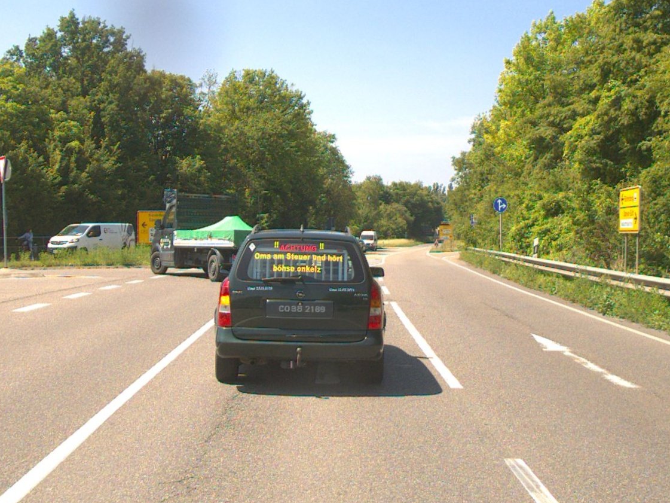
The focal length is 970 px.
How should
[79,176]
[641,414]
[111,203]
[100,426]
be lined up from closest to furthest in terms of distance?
[100,426]
[641,414]
[79,176]
[111,203]

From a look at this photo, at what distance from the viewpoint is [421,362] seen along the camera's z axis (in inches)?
432

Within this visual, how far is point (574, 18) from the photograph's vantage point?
5083cm

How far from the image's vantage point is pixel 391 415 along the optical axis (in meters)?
7.88

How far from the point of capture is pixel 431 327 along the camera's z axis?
1488cm

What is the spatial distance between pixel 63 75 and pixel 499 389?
59.9 meters

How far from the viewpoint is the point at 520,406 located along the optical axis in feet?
27.4

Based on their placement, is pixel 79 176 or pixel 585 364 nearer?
pixel 585 364

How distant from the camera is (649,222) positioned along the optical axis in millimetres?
25636

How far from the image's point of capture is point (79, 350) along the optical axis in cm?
1141

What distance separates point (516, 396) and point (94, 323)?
7.57 meters

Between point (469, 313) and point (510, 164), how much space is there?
35630mm

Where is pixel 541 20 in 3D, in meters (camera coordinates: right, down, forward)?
(11.52, -12.30, 53.49)

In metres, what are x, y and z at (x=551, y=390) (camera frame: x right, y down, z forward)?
(2.07, 1.27, 9.28)

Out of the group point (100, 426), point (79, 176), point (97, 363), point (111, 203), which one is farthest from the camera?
point (111, 203)

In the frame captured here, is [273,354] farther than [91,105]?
No

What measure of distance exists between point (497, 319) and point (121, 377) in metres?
8.48

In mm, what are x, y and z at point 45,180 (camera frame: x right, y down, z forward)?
(-16218, -3760, 53955)

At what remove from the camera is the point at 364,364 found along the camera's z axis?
31.1ft

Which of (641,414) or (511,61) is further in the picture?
(511,61)

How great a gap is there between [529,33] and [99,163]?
1079 inches

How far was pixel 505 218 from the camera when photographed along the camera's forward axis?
152 ft

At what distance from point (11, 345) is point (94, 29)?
56090 mm
